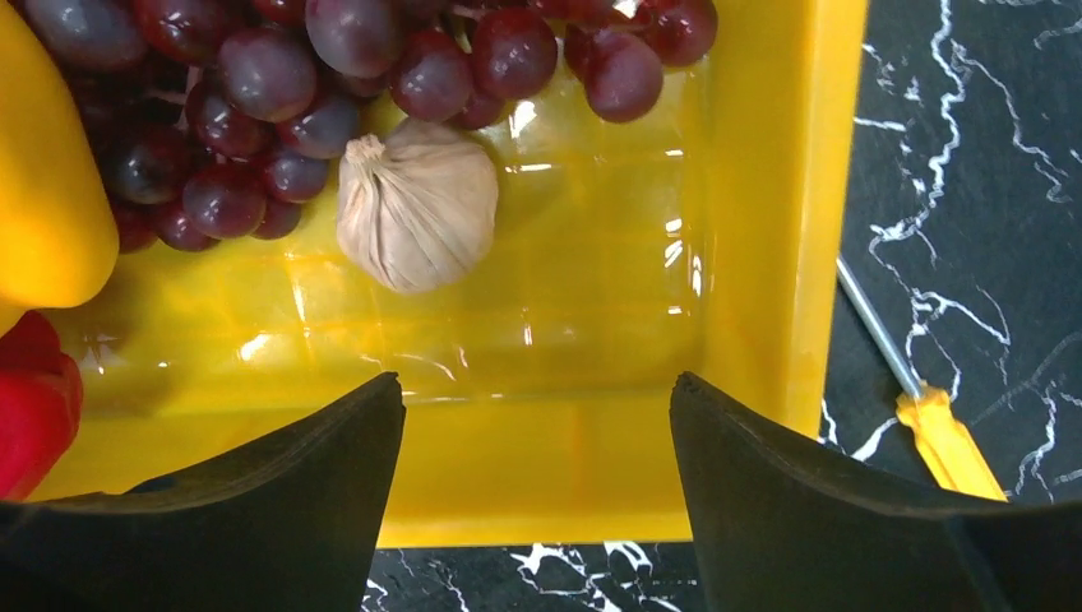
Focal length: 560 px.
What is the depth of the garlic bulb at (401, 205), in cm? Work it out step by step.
Physical span ~ 4.2 cm
Edge pixels: (338, 202), (494, 210)
Apparent span = sqrt((494 - 338)**2 + (210 - 202)**2) = 156 px
Depth = focal length * physical span / apparent span = 560 * 4.2 / 156 = 15.1 cm
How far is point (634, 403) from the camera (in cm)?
20.0
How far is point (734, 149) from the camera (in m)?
0.16
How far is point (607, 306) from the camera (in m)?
0.19
